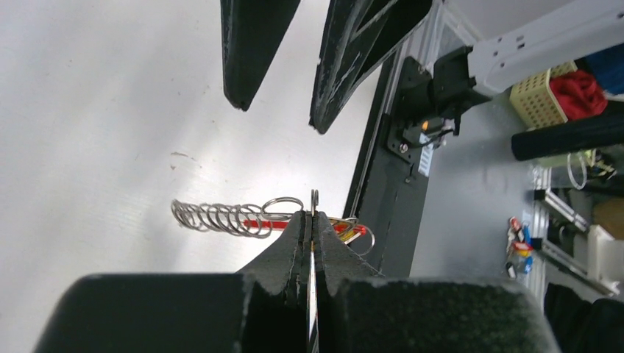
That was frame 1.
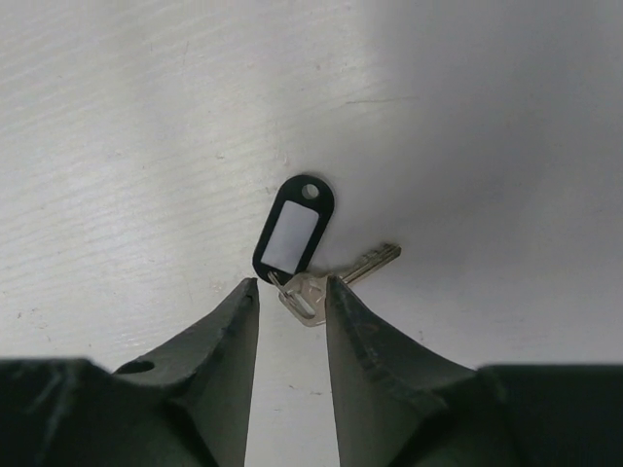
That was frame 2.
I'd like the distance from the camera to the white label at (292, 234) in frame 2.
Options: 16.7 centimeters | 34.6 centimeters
16.7 centimeters
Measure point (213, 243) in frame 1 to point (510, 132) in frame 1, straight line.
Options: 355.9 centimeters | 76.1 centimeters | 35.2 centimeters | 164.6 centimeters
76.1 centimeters
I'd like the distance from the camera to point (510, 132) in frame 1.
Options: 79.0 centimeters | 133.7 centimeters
79.0 centimeters
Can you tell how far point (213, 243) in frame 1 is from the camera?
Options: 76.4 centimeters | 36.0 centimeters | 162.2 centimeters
36.0 centimeters
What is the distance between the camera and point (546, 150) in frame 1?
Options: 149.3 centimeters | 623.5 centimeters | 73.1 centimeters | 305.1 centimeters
73.1 centimeters
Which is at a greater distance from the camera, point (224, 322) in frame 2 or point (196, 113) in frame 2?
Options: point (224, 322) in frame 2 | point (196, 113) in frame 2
point (196, 113) in frame 2
